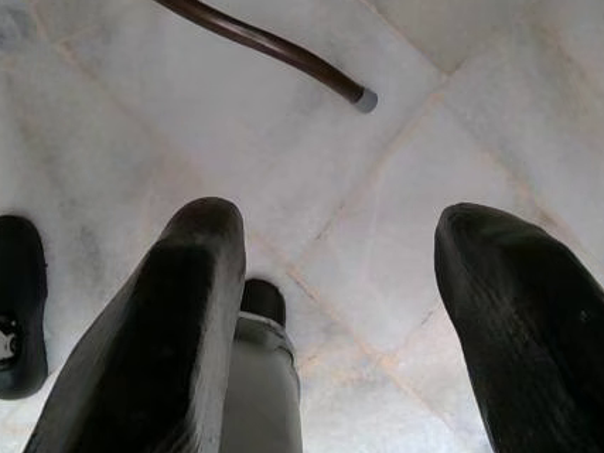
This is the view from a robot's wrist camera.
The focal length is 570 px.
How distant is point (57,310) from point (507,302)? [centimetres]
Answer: 65.4cm.
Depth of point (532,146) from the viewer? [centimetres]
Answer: 67.2cm.
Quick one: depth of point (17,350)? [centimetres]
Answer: 59.9cm.
